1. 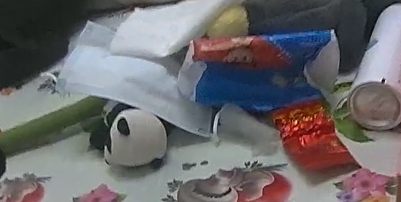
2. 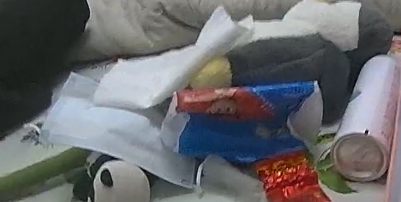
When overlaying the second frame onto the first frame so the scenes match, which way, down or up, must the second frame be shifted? up
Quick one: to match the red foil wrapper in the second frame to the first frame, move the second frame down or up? up
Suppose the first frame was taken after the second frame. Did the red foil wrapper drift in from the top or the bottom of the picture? the bottom
